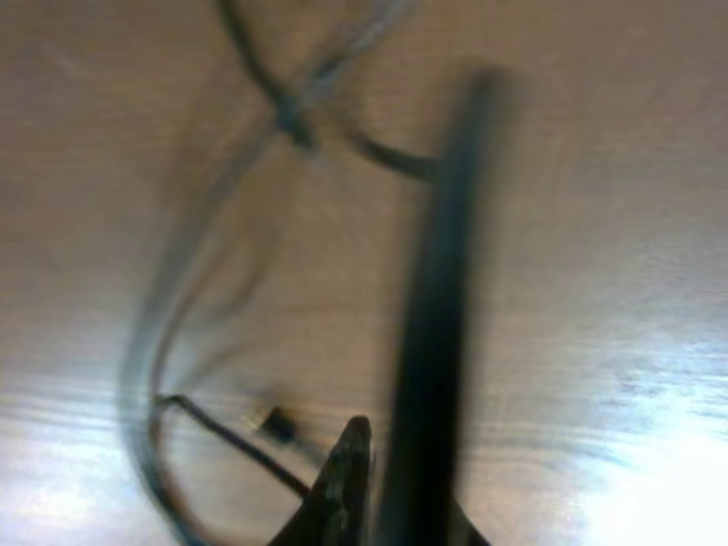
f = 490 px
Operator: What's the distance from my viewpoint to point column 143, row 384?
Robot: Estimated at 12.2 inches.
Operator: Point column 35, row 478 is how far from the camera?
Robot: Maybe 14.4 inches.
Operator: Point column 602, row 342 — depth?
Robot: It's about 8.9 inches away.
Operator: Please tell me the depth of point column 475, row 316 as seen from the camera.
Robot: Somewhere near 9.4 inches.
Operator: How much deeper does point column 120, row 37 sit in the image than point column 443, row 58?
Robot: Point column 120, row 37 is 1.4 inches farther back.
Operator: I'm wondering how far point column 35, row 478 is from point column 229, row 451.
Robot: It comes to 6.7 inches.
Operator: Are the camera and point column 229, row 451 separated by more than 30 inches? Write 1 for yes and 0 for no.
Robot: 0
